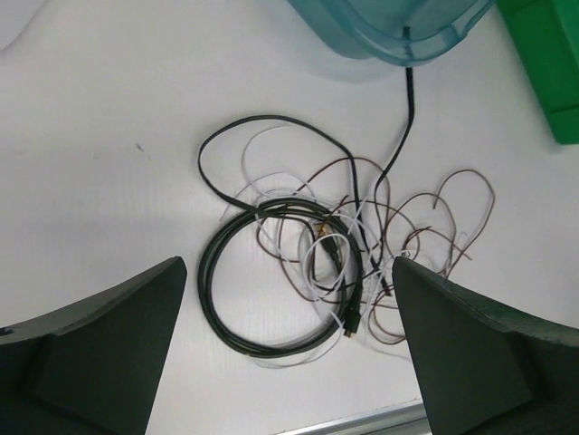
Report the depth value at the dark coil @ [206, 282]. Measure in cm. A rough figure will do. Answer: 31
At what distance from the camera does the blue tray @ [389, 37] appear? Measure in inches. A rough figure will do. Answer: 10
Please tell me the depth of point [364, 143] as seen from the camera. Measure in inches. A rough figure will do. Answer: 14
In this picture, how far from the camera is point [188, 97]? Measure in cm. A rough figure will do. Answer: 30
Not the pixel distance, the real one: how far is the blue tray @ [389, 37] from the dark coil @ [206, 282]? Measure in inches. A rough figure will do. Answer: 10
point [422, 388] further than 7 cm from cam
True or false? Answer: True.
